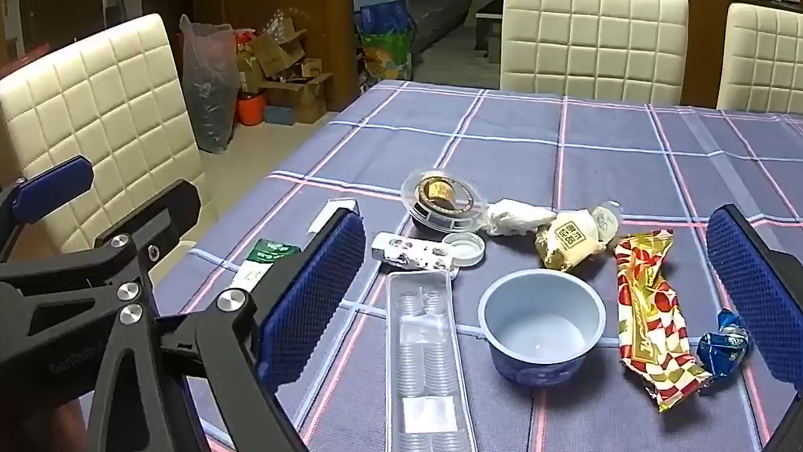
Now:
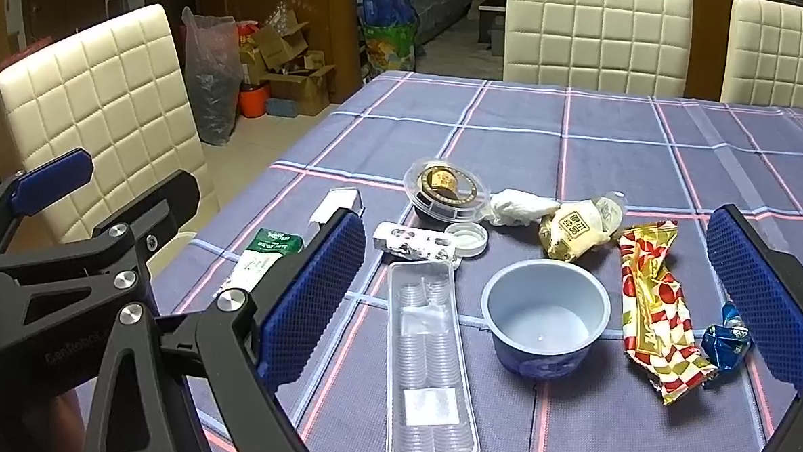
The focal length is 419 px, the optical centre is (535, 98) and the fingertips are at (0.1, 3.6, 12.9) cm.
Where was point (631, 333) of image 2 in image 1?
[627, 341]
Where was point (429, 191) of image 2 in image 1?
[426, 201]
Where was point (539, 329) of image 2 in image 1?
[536, 337]
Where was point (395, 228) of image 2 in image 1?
[393, 238]
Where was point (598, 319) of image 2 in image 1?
[594, 328]
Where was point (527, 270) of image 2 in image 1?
[524, 280]
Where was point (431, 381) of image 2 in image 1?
[429, 389]
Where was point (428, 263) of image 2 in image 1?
[426, 273]
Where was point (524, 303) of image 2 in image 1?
[520, 312]
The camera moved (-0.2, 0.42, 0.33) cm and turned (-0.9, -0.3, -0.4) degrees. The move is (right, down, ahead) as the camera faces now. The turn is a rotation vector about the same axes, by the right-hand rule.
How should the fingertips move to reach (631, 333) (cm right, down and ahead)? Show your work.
In image 1: (627, 341)
Lens distortion: too large to triangulate
Depth by eye ~ 26.7 cm
Right of the camera ~ 7.1 cm
Down from the camera ~ 17.2 cm
From the fingertips = (right, down, depth) - fingertips = (7.1, 17.2, 26.7) - (0.1, 3.6, 12.9) = (7.0, 13.6, 13.8) cm
Would the fingertips close on that exact spot? no
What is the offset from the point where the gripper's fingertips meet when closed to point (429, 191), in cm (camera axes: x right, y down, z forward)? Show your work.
In image 1: (426, 201)
Lens distortion: small
With the camera's turn undone = (426, 201) rotated by (0.9, 0.3, 0.4) degrees = (428, 193)
Shift in y = 193 - 191 = 2 px, too small to triangulate
Depth by eye ~ 37.2 cm
Right of the camera ~ -9.8 cm
Down from the camera ~ 8.6 cm
From the fingertips = (right, down, depth) - fingertips = (-9.8, 8.6, 37.2) - (0.1, 3.6, 12.9) = (-9.9, 5.0, 24.3) cm
Would the fingertips close on that exact spot? no
